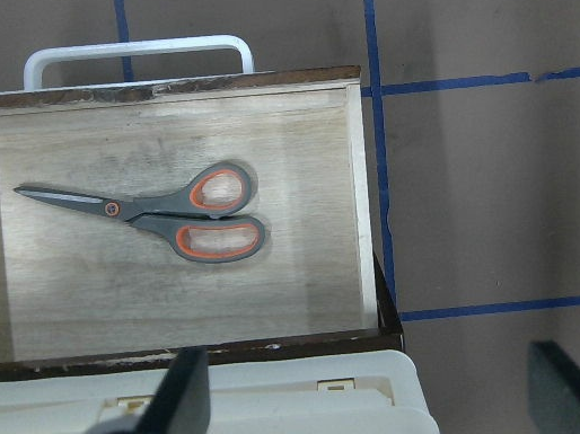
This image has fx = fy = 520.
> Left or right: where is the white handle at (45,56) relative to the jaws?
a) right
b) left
b)
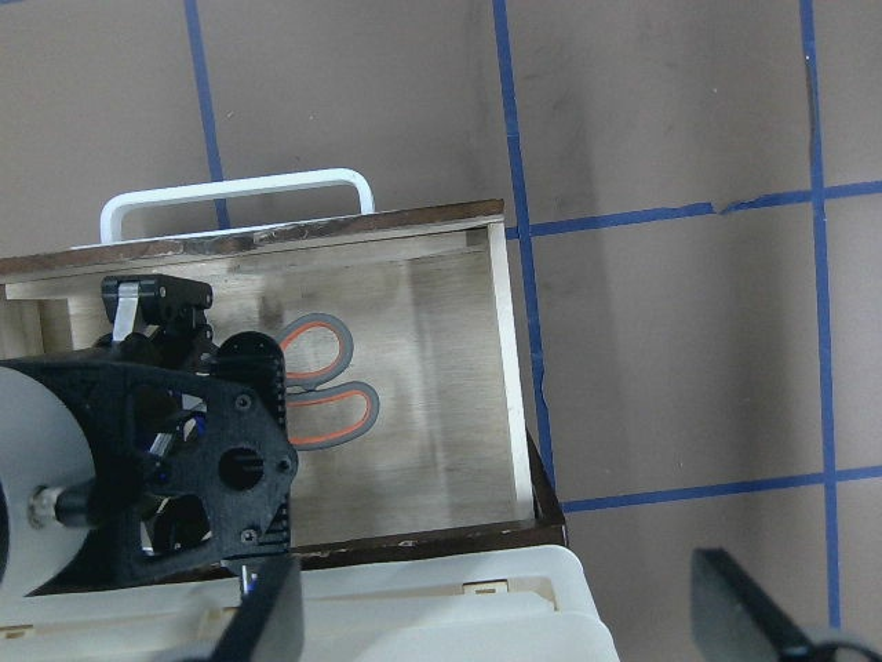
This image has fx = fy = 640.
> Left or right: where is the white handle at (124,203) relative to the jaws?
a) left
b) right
a)
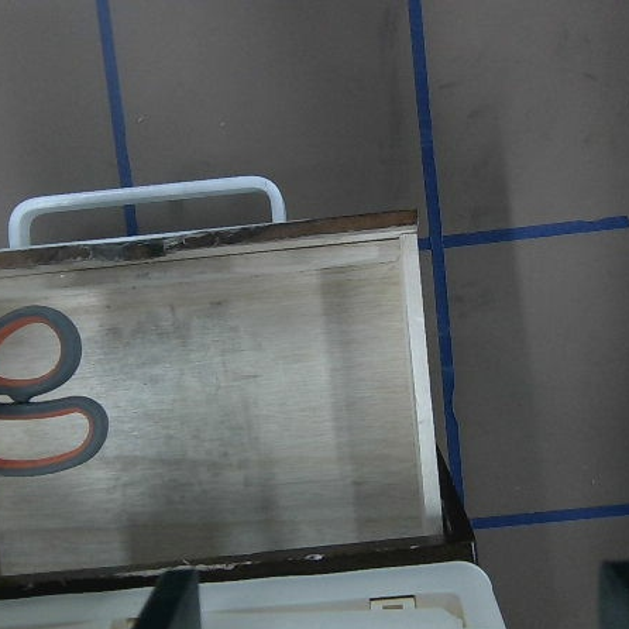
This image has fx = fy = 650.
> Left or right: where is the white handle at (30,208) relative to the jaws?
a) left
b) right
a)
